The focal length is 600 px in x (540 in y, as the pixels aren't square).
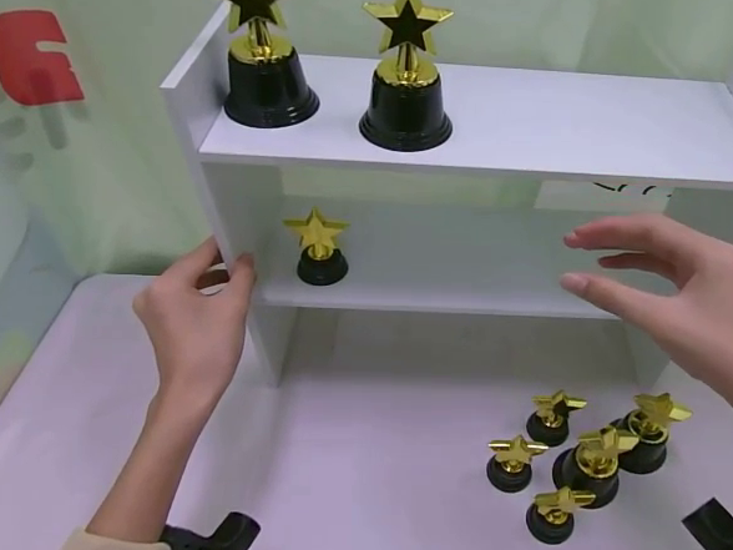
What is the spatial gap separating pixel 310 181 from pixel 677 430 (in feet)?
1.58

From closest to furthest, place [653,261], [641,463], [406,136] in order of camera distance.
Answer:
[653,261] < [406,136] < [641,463]

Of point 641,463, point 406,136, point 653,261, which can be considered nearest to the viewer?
point 653,261

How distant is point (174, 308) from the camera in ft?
1.46

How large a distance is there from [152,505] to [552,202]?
0.47 metres

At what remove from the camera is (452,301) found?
1.852 ft

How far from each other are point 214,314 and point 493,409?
0.34 metres

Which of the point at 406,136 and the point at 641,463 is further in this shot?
the point at 641,463

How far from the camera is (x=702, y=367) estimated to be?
295 mm

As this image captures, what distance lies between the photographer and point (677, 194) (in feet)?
1.89

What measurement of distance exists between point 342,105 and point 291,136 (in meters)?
0.05

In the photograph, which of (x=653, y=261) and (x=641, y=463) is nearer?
(x=653, y=261)

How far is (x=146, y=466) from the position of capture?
427mm

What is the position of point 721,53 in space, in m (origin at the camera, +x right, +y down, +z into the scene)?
(0.299, -0.208, 0.453)

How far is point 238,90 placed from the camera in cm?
42.6

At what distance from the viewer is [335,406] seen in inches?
26.43

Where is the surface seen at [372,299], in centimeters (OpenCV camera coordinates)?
(0.6, 2.4, 56.1)

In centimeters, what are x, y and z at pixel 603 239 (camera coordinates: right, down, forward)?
(14.2, -2.3, 34.2)

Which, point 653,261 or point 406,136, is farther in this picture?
point 406,136

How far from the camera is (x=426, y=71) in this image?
0.38 m

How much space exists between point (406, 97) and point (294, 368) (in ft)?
1.38

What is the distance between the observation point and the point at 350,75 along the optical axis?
45.9 centimetres

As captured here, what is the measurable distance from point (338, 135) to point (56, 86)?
0.36 metres
